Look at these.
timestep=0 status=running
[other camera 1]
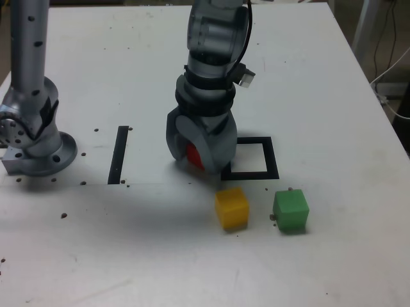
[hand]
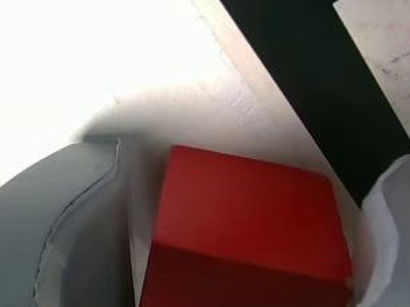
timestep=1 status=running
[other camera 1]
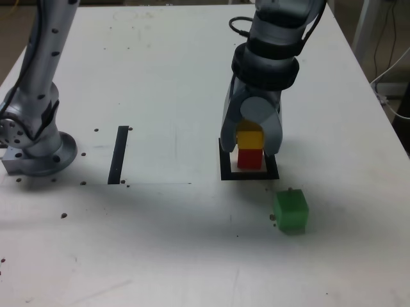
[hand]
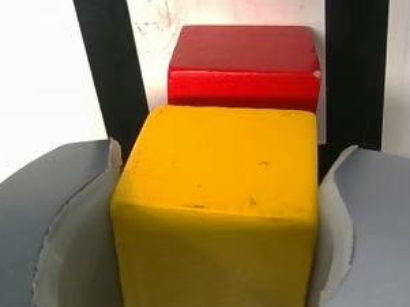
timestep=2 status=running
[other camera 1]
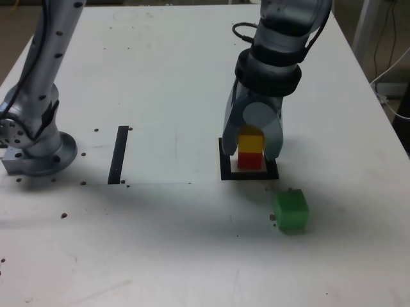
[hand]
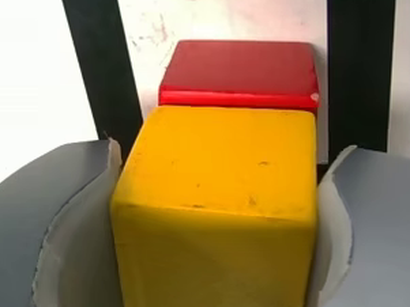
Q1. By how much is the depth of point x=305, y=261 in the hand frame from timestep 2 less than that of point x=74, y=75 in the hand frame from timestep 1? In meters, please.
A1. 0.085 metres

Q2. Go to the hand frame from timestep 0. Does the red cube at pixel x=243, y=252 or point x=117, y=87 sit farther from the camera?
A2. Point x=117, y=87

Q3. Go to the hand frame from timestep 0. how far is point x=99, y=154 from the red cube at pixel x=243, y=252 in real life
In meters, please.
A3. 0.036 metres

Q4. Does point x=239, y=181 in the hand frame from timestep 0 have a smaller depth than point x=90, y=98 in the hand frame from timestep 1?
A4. Yes

